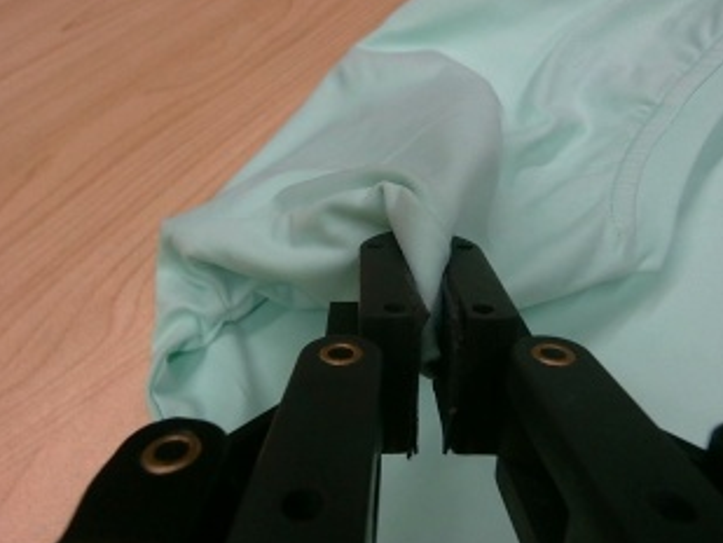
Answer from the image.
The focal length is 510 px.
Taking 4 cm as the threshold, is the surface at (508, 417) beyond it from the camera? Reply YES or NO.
YES
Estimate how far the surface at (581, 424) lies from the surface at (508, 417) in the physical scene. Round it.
2 cm
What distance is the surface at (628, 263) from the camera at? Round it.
14 cm
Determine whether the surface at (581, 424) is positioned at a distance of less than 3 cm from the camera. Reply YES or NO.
NO
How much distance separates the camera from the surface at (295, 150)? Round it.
18 cm
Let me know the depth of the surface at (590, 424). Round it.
6 cm
